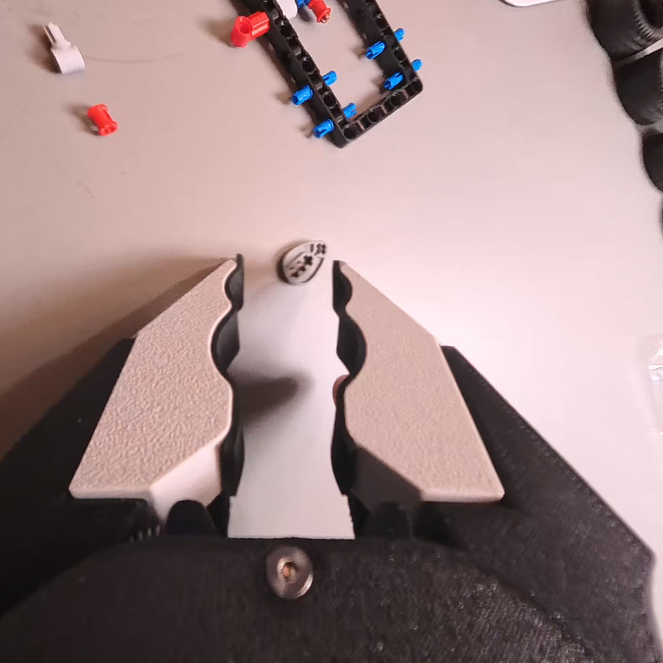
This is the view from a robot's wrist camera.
* **the grey connector at x=63, y=51 camera depth:** 4.5 inches
* **the red bush at x=101, y=119 observed depth:** 4.8 inches
* **distance from camera to the point at x=520, y=325:** 8.8 inches
* **depth reading for the point at x=627, y=528:** 10.1 inches
* **the point at x=281, y=223 or the point at x=645, y=297 nearer camera:** the point at x=281, y=223
* **the point at x=623, y=511 distance from lens:** 10.1 inches
